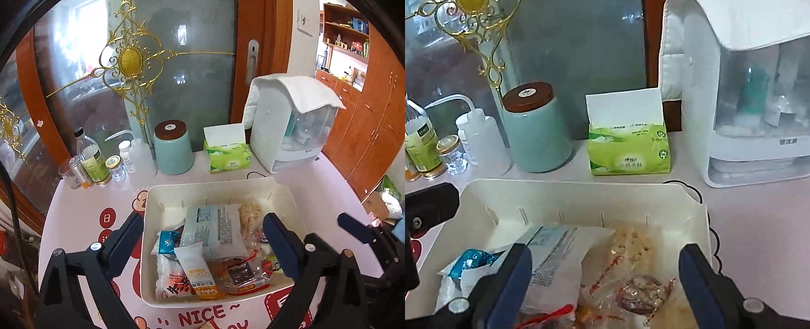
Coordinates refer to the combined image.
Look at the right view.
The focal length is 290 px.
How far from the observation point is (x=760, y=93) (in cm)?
33.9

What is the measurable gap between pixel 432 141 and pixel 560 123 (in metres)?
0.274

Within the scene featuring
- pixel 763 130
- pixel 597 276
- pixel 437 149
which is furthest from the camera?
pixel 437 149

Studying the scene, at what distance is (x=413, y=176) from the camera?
531 mm

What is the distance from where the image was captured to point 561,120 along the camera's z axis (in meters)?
0.483

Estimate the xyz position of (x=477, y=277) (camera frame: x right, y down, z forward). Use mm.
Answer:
(-134, 114, 256)

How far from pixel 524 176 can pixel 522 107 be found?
0.444 feet

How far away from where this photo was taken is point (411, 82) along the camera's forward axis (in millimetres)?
497

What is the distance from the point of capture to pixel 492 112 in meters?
0.565

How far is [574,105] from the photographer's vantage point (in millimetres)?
571

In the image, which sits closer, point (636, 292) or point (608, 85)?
point (636, 292)

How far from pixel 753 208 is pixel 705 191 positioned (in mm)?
82

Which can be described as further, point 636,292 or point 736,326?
point 636,292

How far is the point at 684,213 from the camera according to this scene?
13.93 inches

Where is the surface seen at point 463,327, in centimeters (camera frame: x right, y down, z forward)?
(-4.2, 4.7, 6.7)

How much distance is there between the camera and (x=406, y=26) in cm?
41.8

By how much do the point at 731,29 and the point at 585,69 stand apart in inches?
12.52
